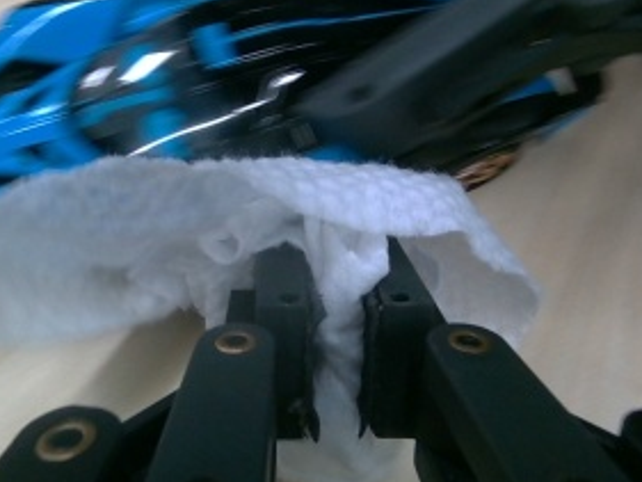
- is the camera less than 50 millimeters away from the wet wipe located at <170, 243>
Return a boolean.
- false
- Tell me how far into the scene the surface at <604, 202> sits, measured from the camera. Tell me briefly.
- Depth: 146 millimeters.
- How much deeper does the surface at <37, 53> sit in the image than the surface at <544, 23>? Tell me briefly.
- About 25 millimeters.
- does the toy car located at <135, 85> sit closer to the lens than the surface at <444, 334> does
Return a boolean.
- false
